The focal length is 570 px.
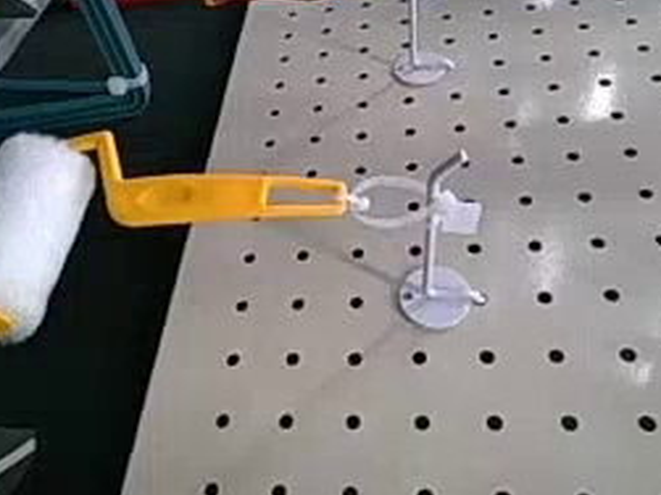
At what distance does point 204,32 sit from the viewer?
0.481 meters

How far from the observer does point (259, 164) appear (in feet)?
1.131

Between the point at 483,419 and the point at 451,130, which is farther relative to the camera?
the point at 451,130

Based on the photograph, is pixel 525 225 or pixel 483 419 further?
pixel 525 225

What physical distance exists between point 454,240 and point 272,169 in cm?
11.7

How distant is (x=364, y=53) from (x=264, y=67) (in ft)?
0.235

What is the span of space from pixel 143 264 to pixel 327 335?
5.06 inches

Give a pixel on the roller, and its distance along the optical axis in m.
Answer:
(69,209), 0.234 m

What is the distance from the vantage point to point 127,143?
403 mm

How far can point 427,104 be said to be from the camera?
1.156 feet

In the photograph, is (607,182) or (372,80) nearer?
(607,182)

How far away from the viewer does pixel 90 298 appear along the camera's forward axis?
322 millimetres

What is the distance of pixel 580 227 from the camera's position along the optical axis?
0.283m

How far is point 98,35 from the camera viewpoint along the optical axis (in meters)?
0.242

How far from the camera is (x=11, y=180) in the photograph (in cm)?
22.4

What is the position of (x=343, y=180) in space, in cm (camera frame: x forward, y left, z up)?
(32.6, -0.7, 3.9)

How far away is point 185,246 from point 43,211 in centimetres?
11.4

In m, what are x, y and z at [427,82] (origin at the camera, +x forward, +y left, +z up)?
(0.361, -0.062, 0.105)
